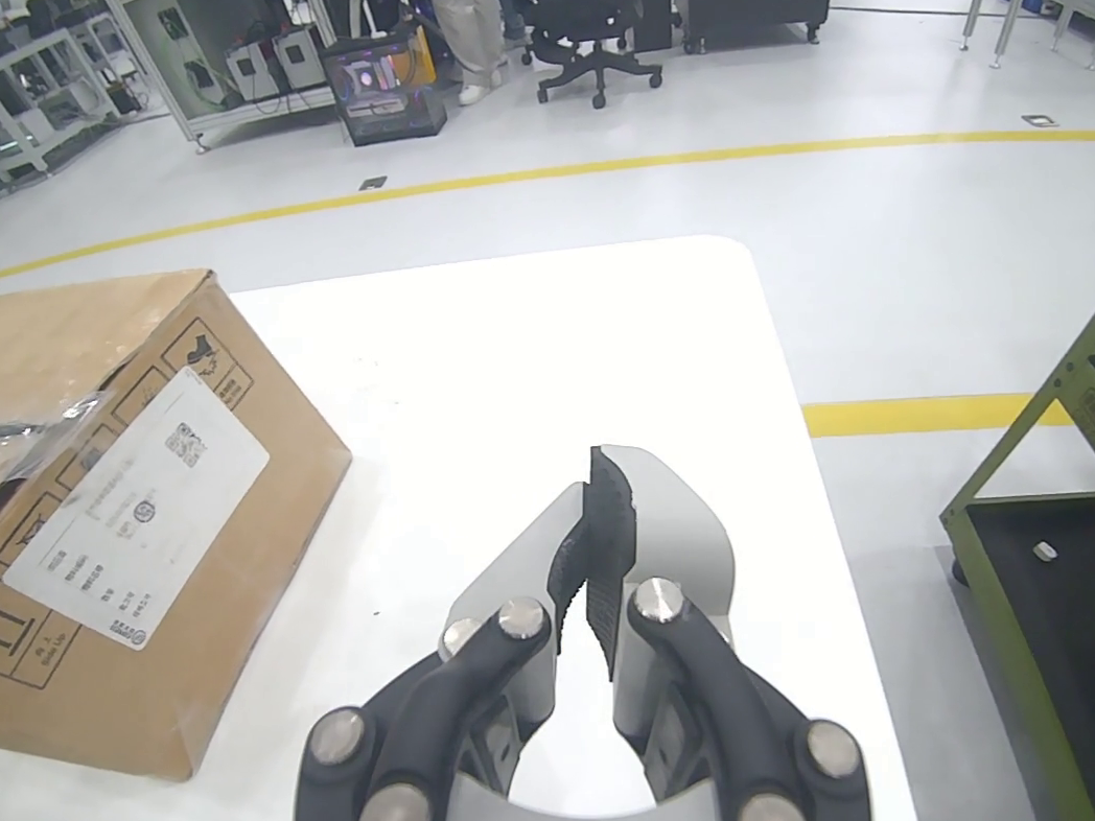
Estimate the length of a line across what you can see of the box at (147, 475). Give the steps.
Actual size ≈ 27.0 cm
Opposite edges: (147, 277), (147, 773)
Apparent size = 773 − 277 = 496 px
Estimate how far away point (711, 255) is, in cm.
47.7
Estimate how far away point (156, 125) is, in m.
3.421
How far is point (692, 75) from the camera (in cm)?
240.2
